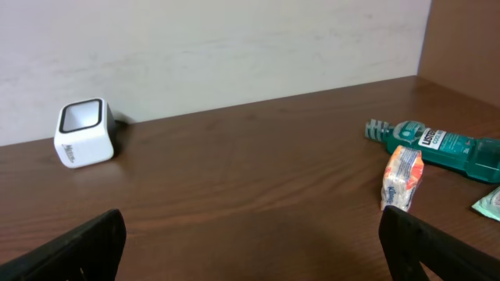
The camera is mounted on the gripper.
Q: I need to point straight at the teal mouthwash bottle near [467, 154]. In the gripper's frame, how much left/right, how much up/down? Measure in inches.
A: 11.2 inches right, 3.2 inches down.
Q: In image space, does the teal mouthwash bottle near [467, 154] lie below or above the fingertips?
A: Above.
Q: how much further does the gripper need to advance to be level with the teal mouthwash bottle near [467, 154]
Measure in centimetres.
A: 21.8 centimetres.
